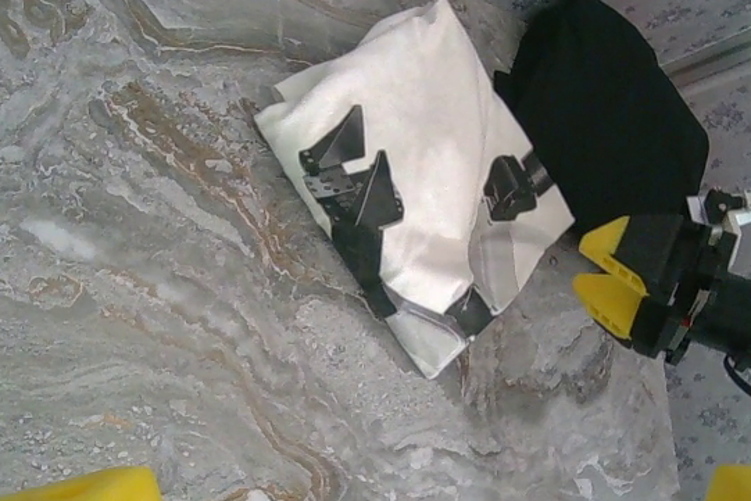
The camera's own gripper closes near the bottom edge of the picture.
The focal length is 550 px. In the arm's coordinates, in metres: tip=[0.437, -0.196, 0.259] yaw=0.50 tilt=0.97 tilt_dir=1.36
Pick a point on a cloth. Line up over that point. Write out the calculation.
Cloth: pixel (393, 138)
Where the gripper would land: (94, 446)
Gap right in the image ≈ 0.143 m
Gap up in the image ≈ 0.198 m
Image right, in the arm's axes = (cos(yaw), sin(yaw)) = (cos(0.50), sin(0.50)) = (0.878, 0.479)
Image up, in the arm's axes = (-sin(yaw), cos(yaw)) = (-0.479, 0.878)
Move = gap right × image right + gap up × image up = 0.143 × (0.878, 0.479) + 0.198 × (-0.479, 0.878) = (0.031, 0.242) m
New position = tip + move = (0.437, -0.196) + (0.031, 0.242) = (0.468, 0.046) m
Length of the move = √(0.031² + 0.242²) = 0.244 m
Already lined up (within 0.02 m)? 0.244 ≥ 0.02, so no
